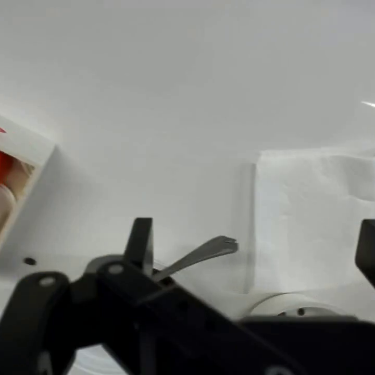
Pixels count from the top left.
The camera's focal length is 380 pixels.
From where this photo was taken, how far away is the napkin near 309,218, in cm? Looks like 43.5 cm.
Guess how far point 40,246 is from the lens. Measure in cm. Roughly 40.7 cm from the viewpoint.
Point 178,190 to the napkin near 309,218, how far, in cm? Straight line: 15.5 cm.
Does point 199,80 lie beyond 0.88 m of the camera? no
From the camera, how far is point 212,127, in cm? It's about 38.2 cm away.
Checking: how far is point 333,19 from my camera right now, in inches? Maybe 14.1 in.
